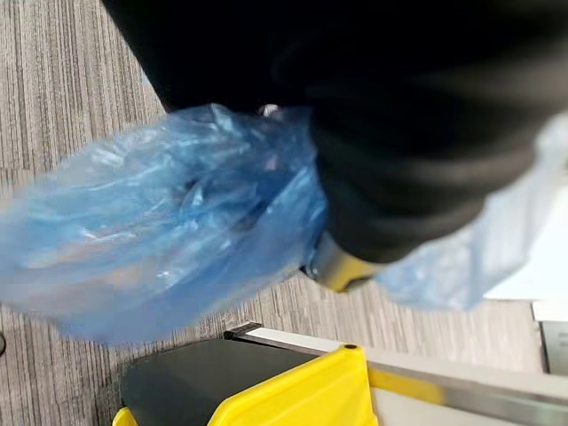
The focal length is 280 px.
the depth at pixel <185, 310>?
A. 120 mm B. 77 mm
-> A
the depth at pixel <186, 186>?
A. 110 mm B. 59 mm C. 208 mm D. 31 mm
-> A
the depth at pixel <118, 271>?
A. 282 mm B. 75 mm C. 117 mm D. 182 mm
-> C
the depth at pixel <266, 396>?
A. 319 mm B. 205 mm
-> A
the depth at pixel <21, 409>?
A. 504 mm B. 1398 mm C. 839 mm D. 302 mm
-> A
